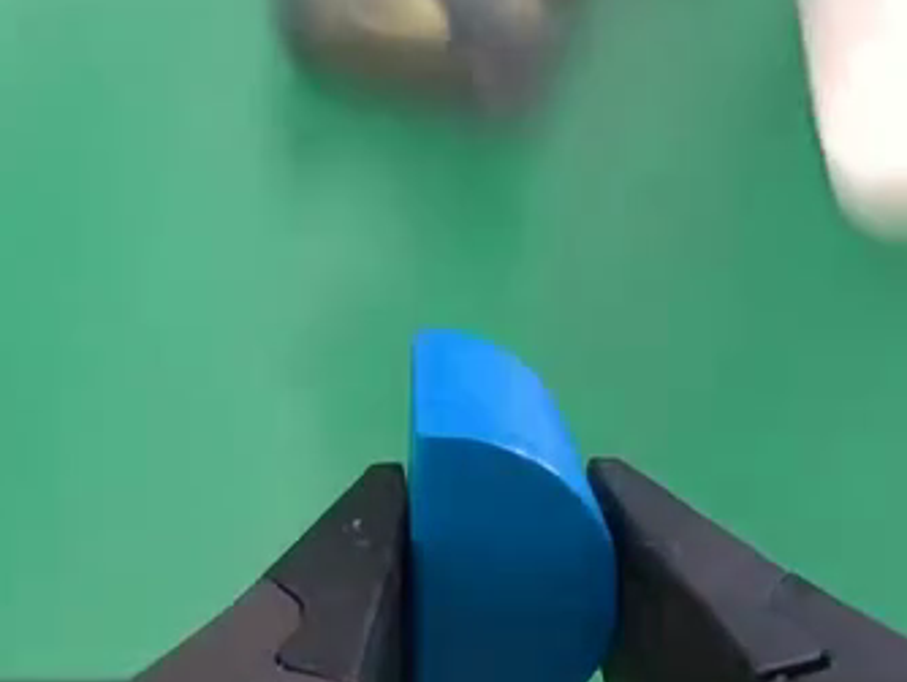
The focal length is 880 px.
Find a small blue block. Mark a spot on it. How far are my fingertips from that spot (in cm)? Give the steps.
Where the fingertips would meet: pixel (495, 518), depth: about 11.0 cm
Small blue block: pixel (511, 571), depth: about 8.7 cm
Forward = object depth - fingertip depth = 8.7 - 11.0 = -2.3 cm
Right of the fingertips: about 0.0 cm
Down from the fingertips: about 0.2 cm
Distance = sqrt(forward^2 + right^2 + down^2) = sqrt((-2.3)^2 + 0.0^2 + 0.2^2) = 2.3 cm
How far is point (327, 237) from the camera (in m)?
0.347
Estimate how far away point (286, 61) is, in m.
0.402
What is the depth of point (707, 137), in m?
0.394
